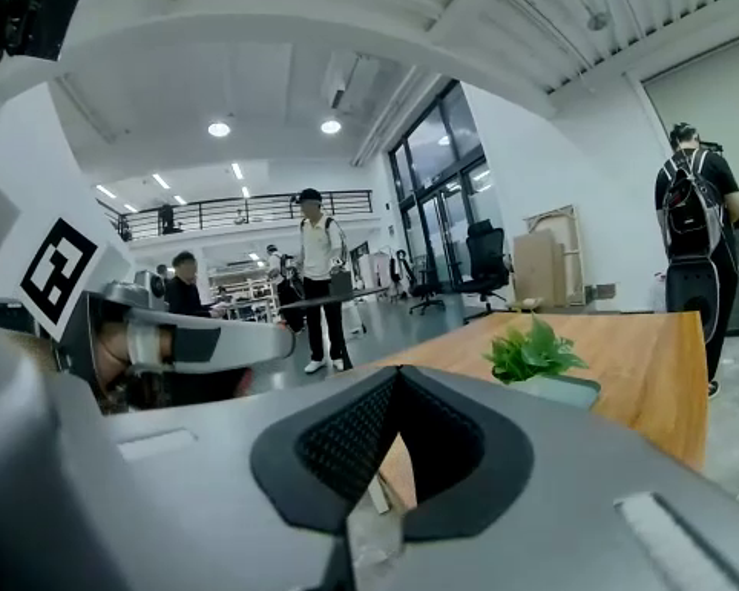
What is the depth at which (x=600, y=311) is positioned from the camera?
1.973 m

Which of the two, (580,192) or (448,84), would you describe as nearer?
(580,192)

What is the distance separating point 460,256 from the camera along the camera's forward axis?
453.7 centimetres

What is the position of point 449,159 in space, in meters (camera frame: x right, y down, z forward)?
(1.624, -2.794, 4.070)

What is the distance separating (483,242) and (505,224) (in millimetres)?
970

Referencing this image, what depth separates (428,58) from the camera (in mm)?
1153

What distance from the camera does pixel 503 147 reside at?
2641mm

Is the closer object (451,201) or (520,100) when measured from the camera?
(520,100)

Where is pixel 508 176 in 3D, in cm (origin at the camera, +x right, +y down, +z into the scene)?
(204.5, -173.5, 276.0)

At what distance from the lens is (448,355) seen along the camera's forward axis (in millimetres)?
858

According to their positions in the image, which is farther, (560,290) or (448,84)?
(448,84)

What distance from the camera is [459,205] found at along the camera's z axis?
13.877ft

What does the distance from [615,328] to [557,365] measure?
0.576m

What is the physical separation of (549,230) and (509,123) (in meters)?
1.724

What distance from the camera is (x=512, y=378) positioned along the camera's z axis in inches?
15.07

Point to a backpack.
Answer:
(696, 221)

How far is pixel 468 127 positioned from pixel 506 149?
127.0cm

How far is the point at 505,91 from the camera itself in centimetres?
146.9
